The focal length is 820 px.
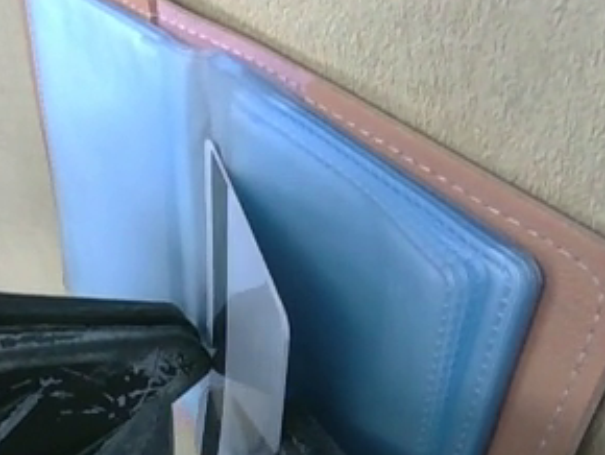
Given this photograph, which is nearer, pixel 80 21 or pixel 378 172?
pixel 378 172

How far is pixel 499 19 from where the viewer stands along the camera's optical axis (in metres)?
0.100

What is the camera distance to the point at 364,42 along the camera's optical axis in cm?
11.9

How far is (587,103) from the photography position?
0.094 m

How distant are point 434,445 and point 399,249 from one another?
0.029 m

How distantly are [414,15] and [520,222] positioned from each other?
30 millimetres

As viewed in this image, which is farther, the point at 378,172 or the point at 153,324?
the point at 153,324

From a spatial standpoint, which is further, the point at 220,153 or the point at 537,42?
the point at 220,153

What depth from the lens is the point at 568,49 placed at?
0.309 ft

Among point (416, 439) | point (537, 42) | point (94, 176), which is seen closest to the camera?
point (537, 42)

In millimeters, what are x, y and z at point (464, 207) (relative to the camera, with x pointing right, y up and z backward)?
(21, 2, -112)

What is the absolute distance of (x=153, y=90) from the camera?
0.519 ft

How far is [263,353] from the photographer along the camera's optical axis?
137mm

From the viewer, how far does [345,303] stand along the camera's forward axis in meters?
0.124

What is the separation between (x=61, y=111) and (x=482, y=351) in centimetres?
12.5

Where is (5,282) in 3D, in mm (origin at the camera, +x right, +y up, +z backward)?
(-121, -22, -323)

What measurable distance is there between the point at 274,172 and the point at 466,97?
1.37 inches

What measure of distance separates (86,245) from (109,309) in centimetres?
4.6

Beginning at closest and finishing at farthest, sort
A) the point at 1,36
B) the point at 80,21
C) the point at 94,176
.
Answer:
the point at 80,21 < the point at 94,176 < the point at 1,36

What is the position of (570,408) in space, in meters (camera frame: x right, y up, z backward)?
(0.034, -0.023, -0.104)

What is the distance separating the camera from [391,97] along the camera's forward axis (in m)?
0.118

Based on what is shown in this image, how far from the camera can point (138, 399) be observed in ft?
0.538

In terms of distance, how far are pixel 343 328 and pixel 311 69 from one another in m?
0.040
